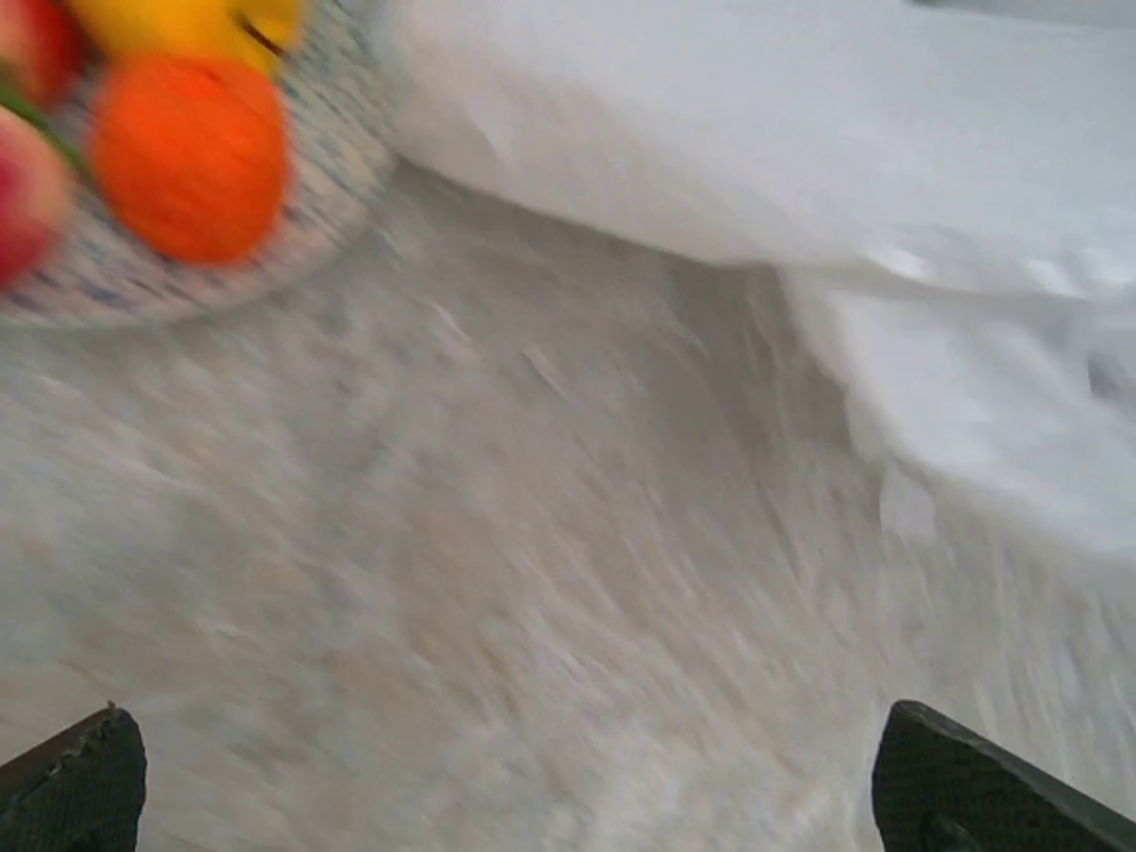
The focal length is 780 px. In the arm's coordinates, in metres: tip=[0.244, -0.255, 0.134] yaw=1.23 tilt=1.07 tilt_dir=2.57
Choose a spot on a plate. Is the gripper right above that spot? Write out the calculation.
Plate: pixel (332, 159)
Going straight down, the gripper lands at: (318, 850)
Error right in the image ~ -0.024 m
Error up in the image ~ 0.242 m
Image right, in the arm's axes = (cos(yaw), sin(yaw)) = (cos(1.23), sin(1.23)) = (0.334, 0.942)
Image up, in the arm's axes = (-sin(yaw), cos(yaw)) = (-0.942, 0.334)
Move = error right * image right + error up * image up = -0.024 * (0.334, 0.942) + 0.242 * (-0.942, 0.334) = (-0.236, 0.058) m
Target = tip + move = (0.244, -0.255) + (-0.236, 0.058) = (0.008, -0.197) m
Distance to move = sqrt((-0.236)**2 + 0.058**2) = 0.243 m
Lined up (within 0.02 m)? 0.243 >= 0.02, so no
